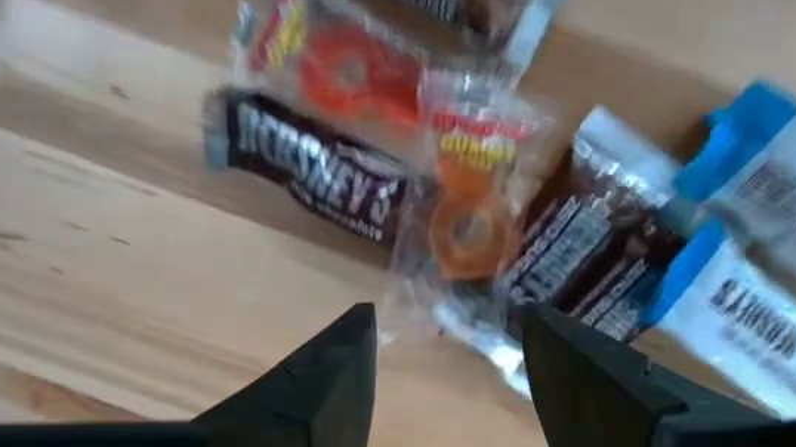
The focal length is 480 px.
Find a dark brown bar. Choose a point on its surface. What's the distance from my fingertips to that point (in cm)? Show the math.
Where the fingertips would meet: pixel (456, 323), depth ~ 10.9 cm
Dark brown bar: pixel (317, 166), depth ~ 14.5 cm
Forward = object depth - fingertip depth = 14.5 - 10.9 = 3.6 cm
Right of the fingertips ~ -3.8 cm
Down from the fingertips ~ -4.1 cm
Distance = sqrt(forward**2 + right**2 + down**2) = sqrt(3.6**2 + (-3.8)**2 + (-4.1)**2) = 6.6 cm
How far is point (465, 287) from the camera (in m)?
0.153
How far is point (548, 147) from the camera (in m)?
0.143
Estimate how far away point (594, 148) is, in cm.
13.6
